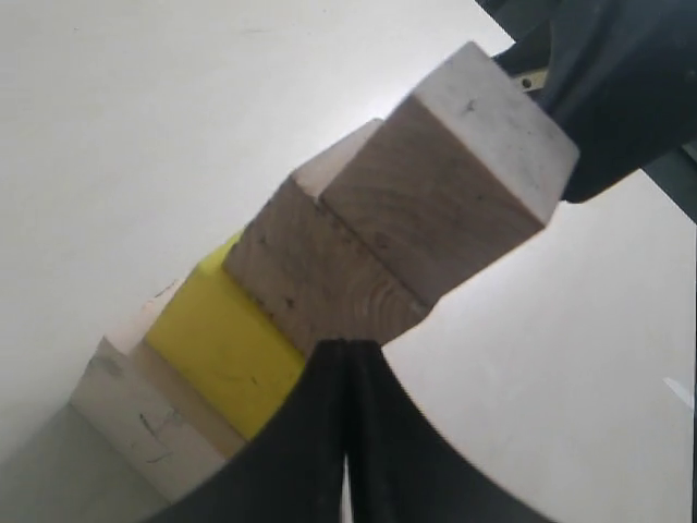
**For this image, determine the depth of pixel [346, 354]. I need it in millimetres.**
107 millimetres, roughly.

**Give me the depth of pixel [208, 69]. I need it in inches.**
It's 16.2 inches away.

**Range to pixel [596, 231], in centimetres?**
The depth is 62.9 centimetres.

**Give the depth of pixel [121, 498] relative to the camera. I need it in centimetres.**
About 23.8 centimetres.

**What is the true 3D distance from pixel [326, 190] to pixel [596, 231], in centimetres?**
Just about 58.4 centimetres.

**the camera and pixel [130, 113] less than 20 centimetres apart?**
No

